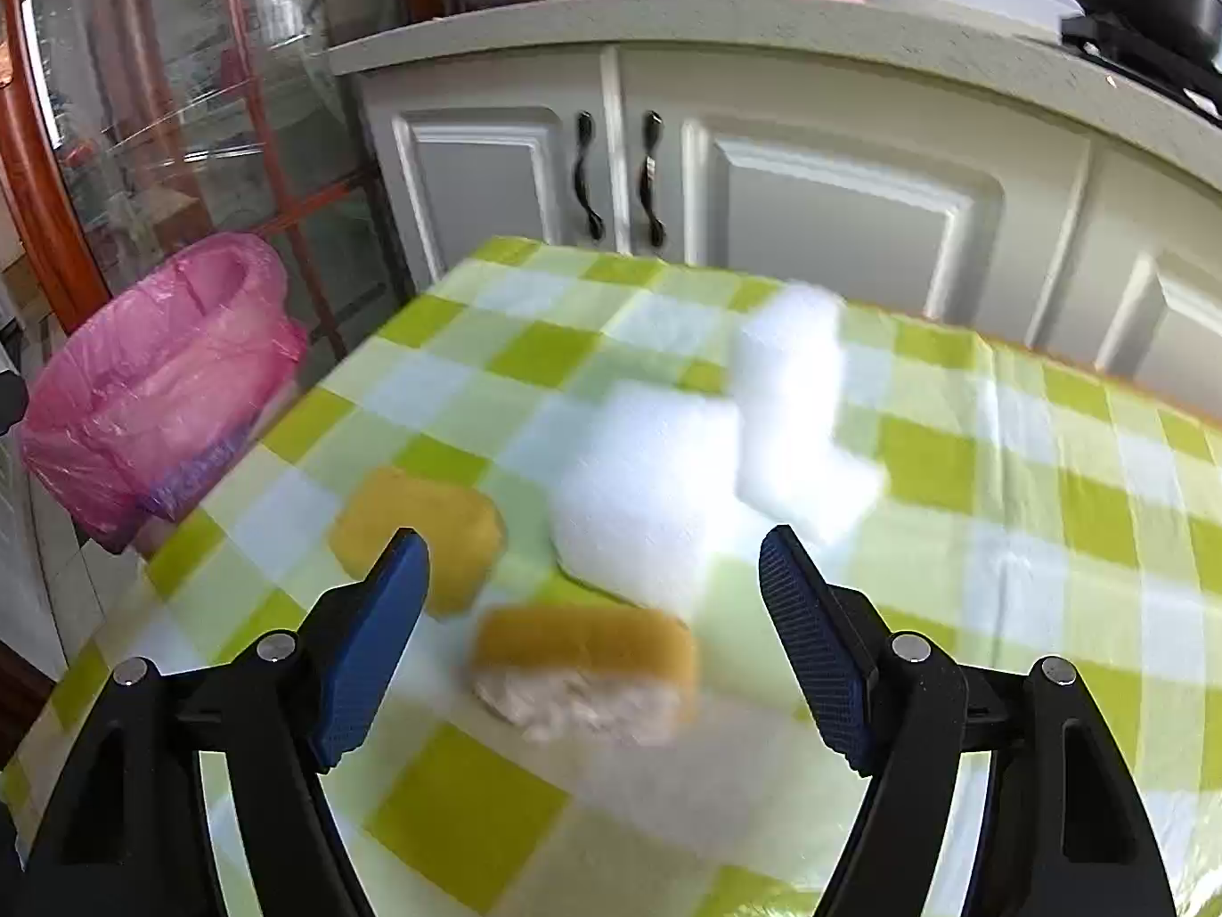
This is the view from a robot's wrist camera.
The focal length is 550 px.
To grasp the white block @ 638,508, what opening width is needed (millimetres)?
53 mm
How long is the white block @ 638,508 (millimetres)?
78 mm
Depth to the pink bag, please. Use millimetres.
234 mm
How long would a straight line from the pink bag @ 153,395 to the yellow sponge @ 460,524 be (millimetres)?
202 mm
